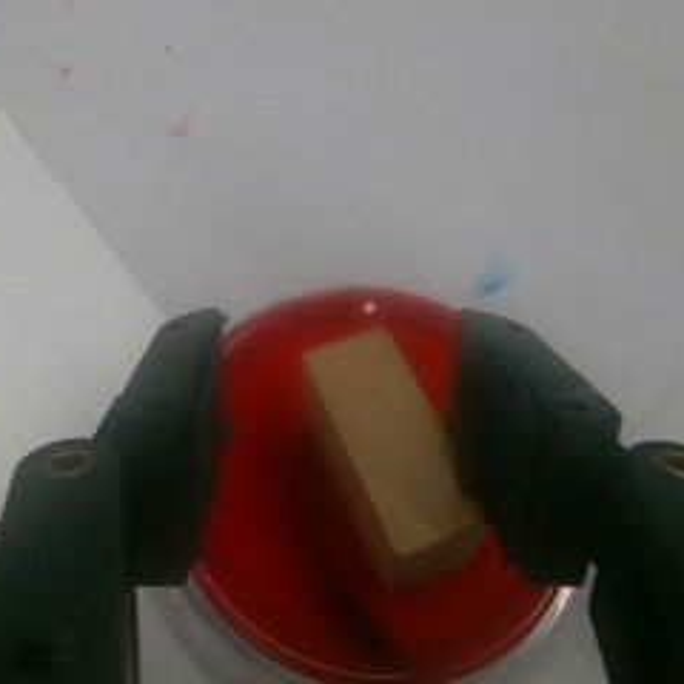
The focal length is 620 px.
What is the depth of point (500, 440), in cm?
8.0
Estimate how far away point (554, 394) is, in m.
0.074
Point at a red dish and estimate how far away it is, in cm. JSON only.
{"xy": [283, 577], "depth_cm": 10.6}
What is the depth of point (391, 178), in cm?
16.8
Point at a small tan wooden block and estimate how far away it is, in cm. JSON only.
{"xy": [380, 434], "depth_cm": 9.2}
